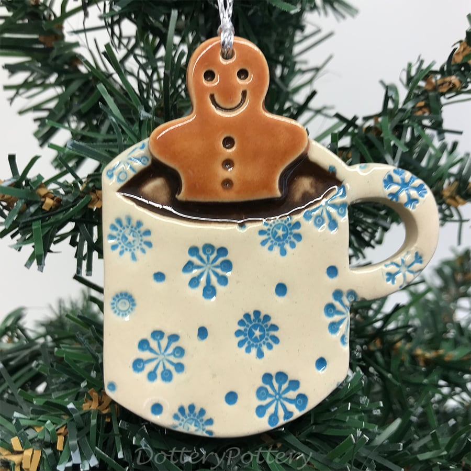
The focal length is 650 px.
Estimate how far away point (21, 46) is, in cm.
16.2
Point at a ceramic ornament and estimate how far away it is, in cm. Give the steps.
Location: (240, 257)
Edges: (203, 433), (262, 56)
Apparent size = √((262 − 203)² + (433 − 56)²) = 382 px
Physical size ≈ 8.7 cm
Distance from the camera = focal length × physical size ÷ apparent size = 650 × 8.7 ÷ 382 = 14.8 cm
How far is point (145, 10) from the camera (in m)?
0.156
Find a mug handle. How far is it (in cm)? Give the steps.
Location: (410, 215)
Edges: (395, 167), (395, 290)
Apparent size = 290 − 167 = 123 px
Physical size ≈ 2.9 cm
Distance from the camera = focal length × physical size ÷ apparent size = 650 × 2.9 ÷ 123 = 15.3 cm
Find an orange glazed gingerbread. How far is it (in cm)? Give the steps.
Location: (229, 130)
Edges: (231, 200), (234, 38)
Apparent size = √((234 − 231)² + (200 − 38)²) = 162 px
Physical size ≈ 3.6 cm
Distance from the camera = focal length × physical size ÷ apparent size = 650 × 3.6 ÷ 162 = 14.4 cm
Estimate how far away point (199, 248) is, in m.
0.147
